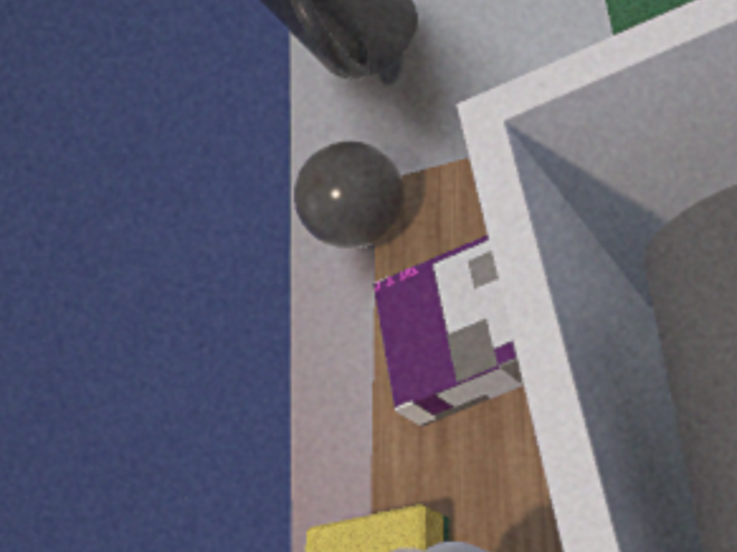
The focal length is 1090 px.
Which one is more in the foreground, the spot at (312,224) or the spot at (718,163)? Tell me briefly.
Closer: the spot at (718,163)

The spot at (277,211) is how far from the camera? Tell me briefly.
Estimated at 169.0 cm.

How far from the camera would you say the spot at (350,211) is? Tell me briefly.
Depth: 55.9 cm.

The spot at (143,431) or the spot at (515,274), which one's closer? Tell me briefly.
Pretty sure it's the spot at (515,274).

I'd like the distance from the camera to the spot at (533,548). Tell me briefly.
Depth: 49.2 cm.

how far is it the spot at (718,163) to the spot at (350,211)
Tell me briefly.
roughly 24.3 cm

